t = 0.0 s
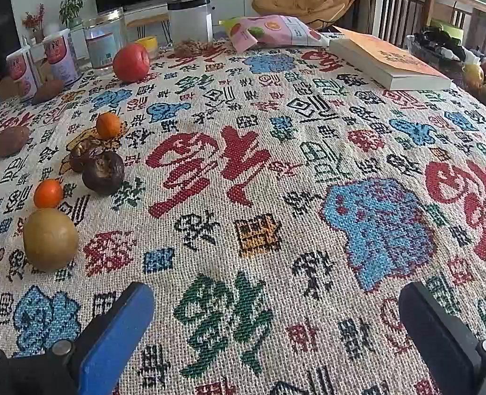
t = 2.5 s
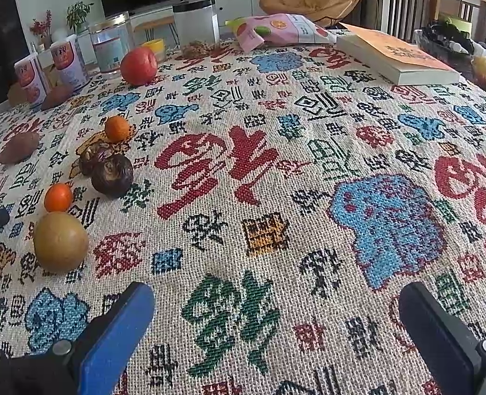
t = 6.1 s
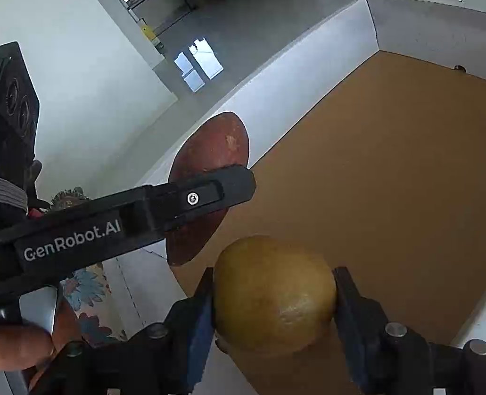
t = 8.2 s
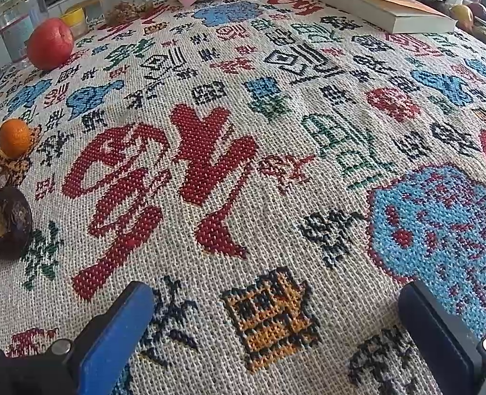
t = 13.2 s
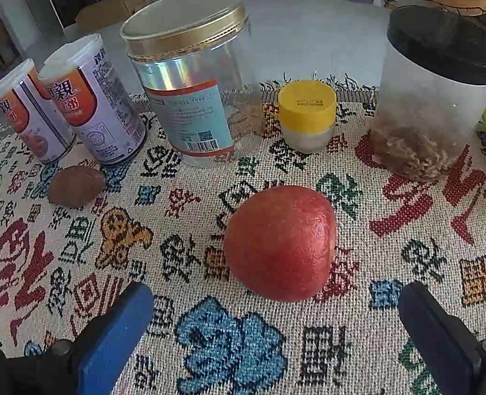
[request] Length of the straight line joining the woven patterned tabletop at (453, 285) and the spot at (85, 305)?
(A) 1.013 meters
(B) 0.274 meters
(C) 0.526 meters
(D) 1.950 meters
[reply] B
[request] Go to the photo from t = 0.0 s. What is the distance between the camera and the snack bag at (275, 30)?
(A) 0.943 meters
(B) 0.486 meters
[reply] B
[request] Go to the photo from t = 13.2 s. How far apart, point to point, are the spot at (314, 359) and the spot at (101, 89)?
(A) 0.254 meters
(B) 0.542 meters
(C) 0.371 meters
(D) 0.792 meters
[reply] A
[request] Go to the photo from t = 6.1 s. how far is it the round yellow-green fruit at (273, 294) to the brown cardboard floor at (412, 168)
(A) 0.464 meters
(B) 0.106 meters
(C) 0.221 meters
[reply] C
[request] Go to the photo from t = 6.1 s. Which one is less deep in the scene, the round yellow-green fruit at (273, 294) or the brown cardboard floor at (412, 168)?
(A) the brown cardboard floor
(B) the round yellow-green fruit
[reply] B
